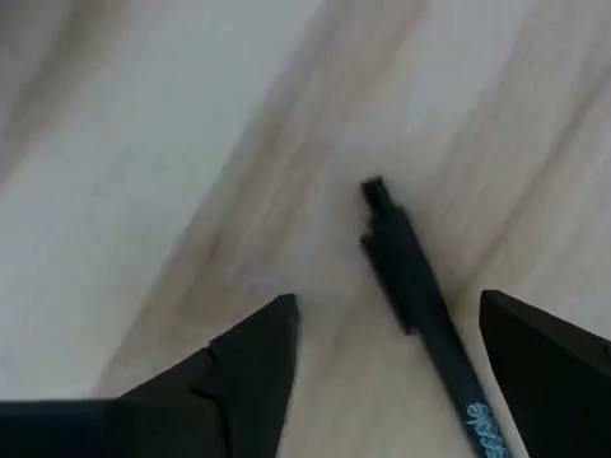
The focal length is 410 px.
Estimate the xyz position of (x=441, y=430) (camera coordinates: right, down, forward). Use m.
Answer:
(0.040, 0.059, 0.116)

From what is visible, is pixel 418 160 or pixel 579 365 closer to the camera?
pixel 579 365

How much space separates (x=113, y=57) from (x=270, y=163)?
44 mm

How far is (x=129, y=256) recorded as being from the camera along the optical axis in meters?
0.11

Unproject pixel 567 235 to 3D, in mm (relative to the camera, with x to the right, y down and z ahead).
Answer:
(74, 2, 109)

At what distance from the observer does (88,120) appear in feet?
0.34

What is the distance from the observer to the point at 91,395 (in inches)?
4.47

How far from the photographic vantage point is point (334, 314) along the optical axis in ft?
0.37

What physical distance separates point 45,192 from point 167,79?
0.133 feet

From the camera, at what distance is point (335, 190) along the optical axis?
0.351 feet

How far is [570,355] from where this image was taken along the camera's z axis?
2.55 inches

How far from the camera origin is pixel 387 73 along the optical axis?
104 mm

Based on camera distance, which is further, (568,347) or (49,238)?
(49,238)

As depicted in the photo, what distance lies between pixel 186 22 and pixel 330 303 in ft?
0.26

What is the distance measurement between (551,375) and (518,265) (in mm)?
46

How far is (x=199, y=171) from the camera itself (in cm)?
10.6

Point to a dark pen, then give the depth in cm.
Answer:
(411, 286), 10.7 cm
